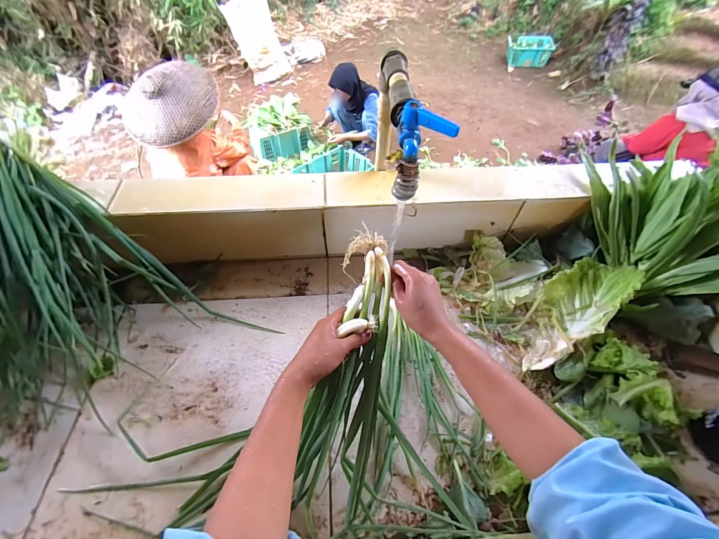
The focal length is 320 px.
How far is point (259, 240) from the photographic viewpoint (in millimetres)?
673

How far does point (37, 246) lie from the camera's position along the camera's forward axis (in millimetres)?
501

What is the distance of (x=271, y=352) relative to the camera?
1.893 ft

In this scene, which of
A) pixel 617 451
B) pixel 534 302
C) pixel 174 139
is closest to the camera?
pixel 617 451

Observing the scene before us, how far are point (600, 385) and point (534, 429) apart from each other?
11.75 inches

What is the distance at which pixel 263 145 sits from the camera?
2.18 metres

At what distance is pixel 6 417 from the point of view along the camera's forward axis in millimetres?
491

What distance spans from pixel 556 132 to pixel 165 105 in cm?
245.2

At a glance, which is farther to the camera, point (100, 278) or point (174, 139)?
point (174, 139)

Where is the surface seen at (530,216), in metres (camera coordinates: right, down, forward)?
(0.347, -0.108, 0.648)

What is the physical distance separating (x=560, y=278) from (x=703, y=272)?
0.21 metres

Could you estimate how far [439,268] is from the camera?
0.67m

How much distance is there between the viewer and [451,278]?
2.170 feet

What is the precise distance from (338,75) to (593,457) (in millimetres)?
2074

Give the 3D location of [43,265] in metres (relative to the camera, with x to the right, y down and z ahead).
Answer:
(-0.491, -0.007, 0.496)

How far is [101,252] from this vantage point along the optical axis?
54.9 cm

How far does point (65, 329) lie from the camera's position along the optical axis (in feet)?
1.59

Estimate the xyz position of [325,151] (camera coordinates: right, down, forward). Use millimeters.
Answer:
(-231, -806, 2186)

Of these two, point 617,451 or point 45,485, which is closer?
point 617,451

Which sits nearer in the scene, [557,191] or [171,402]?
[171,402]

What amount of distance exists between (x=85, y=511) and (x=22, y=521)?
0.08 m

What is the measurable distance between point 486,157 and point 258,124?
157.3 centimetres

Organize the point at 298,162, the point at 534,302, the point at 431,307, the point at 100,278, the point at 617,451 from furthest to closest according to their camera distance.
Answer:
the point at 298,162 → the point at 534,302 → the point at 100,278 → the point at 431,307 → the point at 617,451
